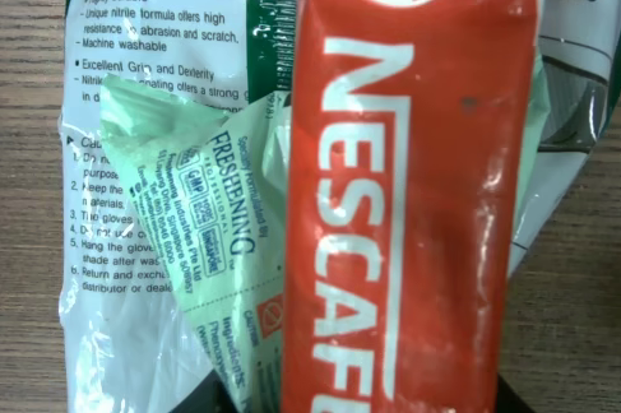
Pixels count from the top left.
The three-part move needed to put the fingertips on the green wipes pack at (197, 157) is 0.028 metres to the left, 0.045 metres up and 0.001 metres forward.
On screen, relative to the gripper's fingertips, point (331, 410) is lower.
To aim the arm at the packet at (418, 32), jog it 0.009 metres to the right and 0.068 metres up.
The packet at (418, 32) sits 0.052 metres from the camera.
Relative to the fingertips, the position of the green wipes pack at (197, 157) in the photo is higher.
